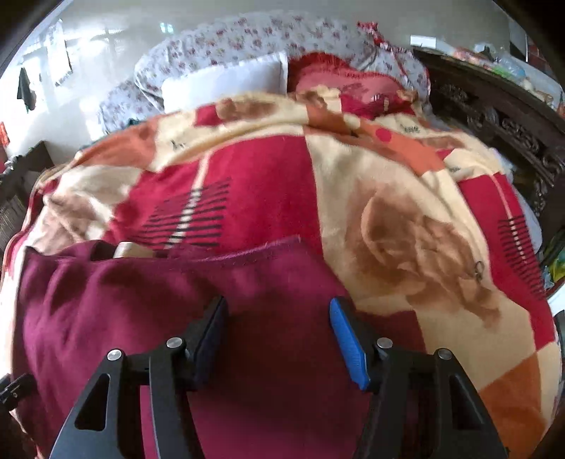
Operator: Please compare the spot at (343, 252) and the spot at (152, 174) and say which is nearer to the camera.
Robot: The spot at (343, 252) is closest.
Operator: Which lies at the greater depth: the spot at (329, 203) or the spot at (335, 353)?
Robot: Looks like the spot at (329, 203).
Operator: Camera-to-spot at (257, 165) range?
Robot: I'd estimate 21.2 centimeters.
Operator: I want the depth gap: how far behind the spot at (310, 230) is the spot at (334, 174)?
Robot: Something like 3.0 centimeters.
Operator: How far off is the spot at (329, 203) from the spot at (335, 353)?
Robot: My estimate is 13.8 centimeters.
